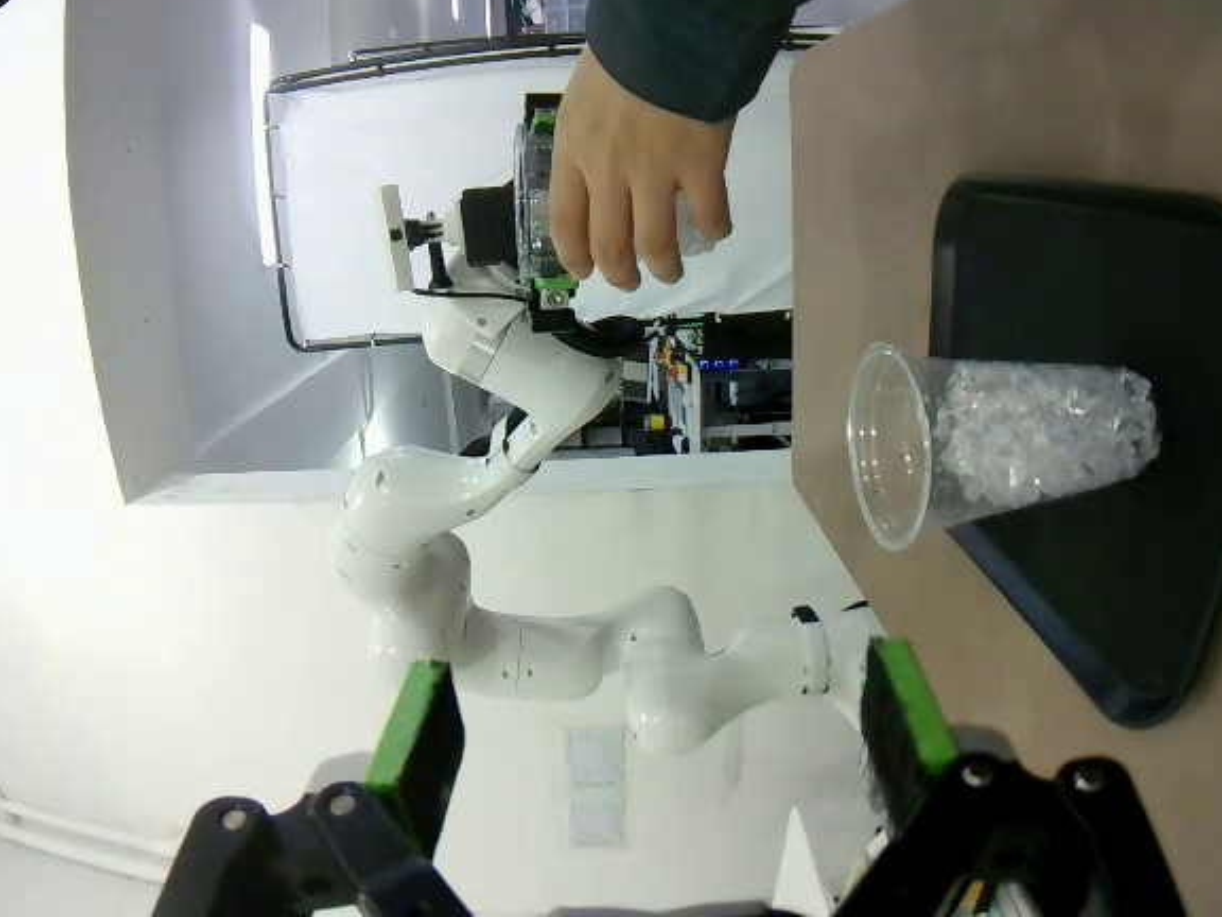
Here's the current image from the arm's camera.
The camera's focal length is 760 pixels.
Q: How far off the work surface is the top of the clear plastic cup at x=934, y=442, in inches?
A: 5.8
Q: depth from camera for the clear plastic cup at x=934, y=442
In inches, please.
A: 11.4
